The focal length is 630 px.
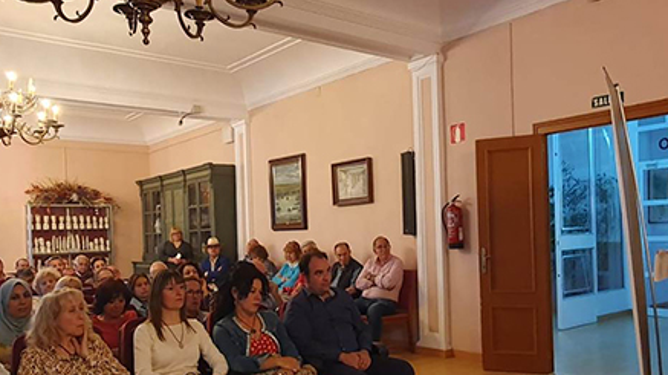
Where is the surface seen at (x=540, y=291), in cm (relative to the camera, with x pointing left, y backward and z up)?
(-169, -501, -85)

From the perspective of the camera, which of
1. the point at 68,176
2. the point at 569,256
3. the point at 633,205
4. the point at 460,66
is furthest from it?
the point at 68,176

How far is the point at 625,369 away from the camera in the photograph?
491 cm

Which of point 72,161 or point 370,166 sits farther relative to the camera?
point 72,161

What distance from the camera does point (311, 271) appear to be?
3.59 metres

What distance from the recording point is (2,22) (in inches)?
251

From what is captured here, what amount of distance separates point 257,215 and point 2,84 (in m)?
3.22

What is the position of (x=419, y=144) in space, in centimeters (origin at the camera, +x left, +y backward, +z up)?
(-84, -615, 39)

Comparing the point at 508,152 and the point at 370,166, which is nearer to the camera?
the point at 508,152

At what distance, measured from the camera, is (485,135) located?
5.65 m

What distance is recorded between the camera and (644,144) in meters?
8.09

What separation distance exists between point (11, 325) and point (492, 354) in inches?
142

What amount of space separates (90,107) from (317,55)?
3.45 m

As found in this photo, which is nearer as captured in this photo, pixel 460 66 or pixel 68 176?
pixel 460 66

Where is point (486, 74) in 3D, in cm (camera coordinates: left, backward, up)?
(-135, -565, 96)

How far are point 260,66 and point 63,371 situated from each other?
18.5 feet

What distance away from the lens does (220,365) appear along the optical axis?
3.11 m

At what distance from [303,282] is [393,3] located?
2855mm

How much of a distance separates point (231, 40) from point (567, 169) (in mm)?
4199

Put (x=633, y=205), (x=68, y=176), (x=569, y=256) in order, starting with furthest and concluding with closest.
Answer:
(x=68, y=176) → (x=569, y=256) → (x=633, y=205)

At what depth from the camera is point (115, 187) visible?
35.5ft

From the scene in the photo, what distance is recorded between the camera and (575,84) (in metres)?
4.95

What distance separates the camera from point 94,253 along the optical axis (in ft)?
33.8
